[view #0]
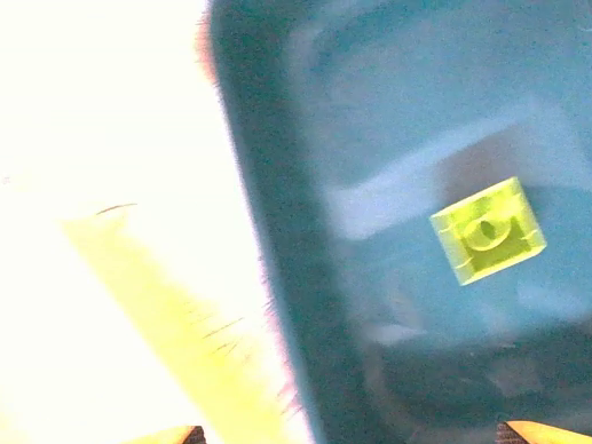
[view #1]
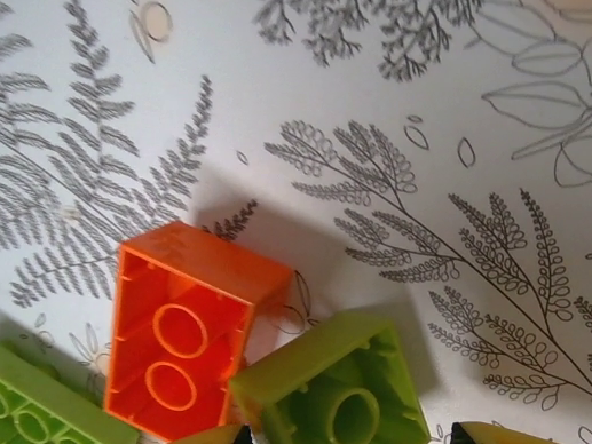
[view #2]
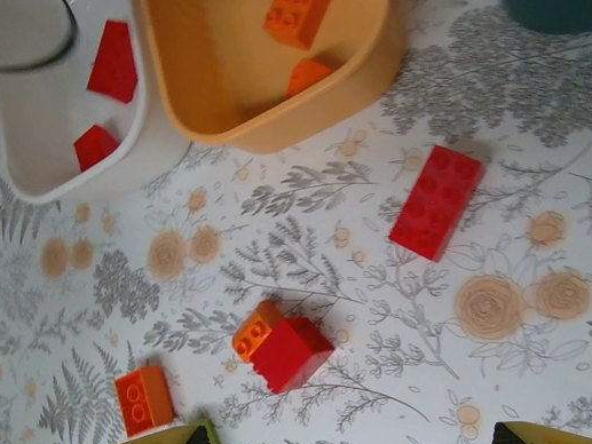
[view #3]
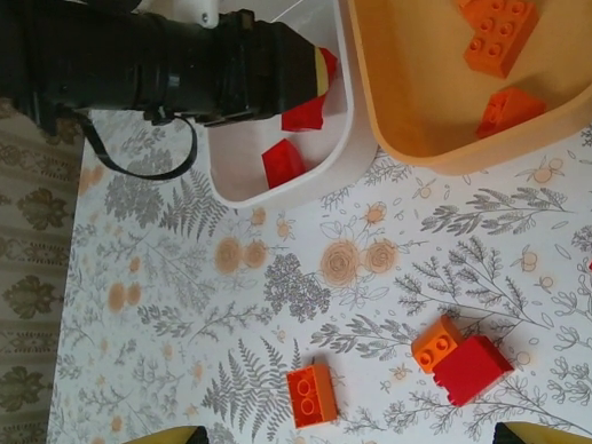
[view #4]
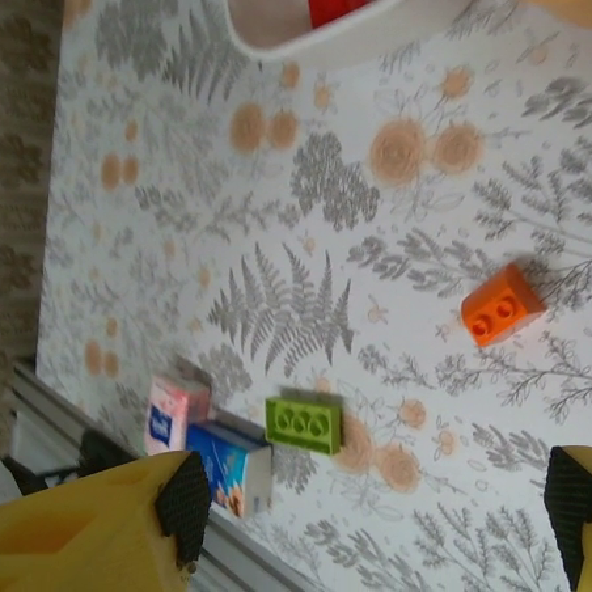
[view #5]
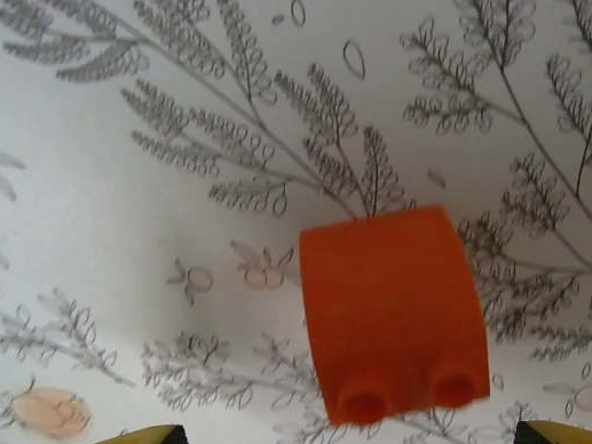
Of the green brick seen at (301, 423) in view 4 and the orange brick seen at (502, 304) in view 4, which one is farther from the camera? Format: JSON {"answer": "green brick"}
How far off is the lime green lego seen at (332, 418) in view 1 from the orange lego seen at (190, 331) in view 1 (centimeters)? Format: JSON {"answer_cm": 3.8}
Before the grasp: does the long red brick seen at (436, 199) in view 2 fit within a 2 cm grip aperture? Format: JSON {"answer": false}
